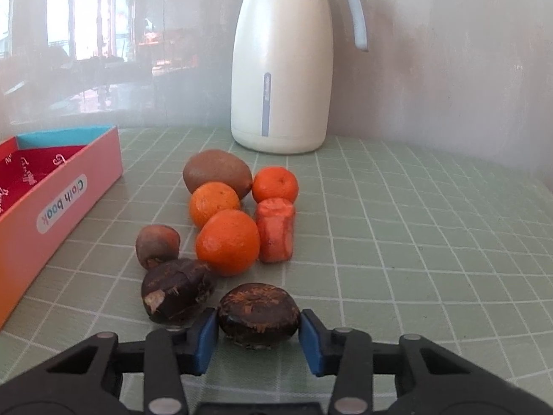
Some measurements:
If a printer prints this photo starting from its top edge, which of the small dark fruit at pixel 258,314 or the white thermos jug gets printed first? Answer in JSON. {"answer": "the white thermos jug"}
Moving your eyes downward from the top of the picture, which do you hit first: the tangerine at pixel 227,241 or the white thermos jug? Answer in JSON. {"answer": "the white thermos jug"}
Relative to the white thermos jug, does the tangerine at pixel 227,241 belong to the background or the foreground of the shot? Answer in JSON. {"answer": "the foreground"}
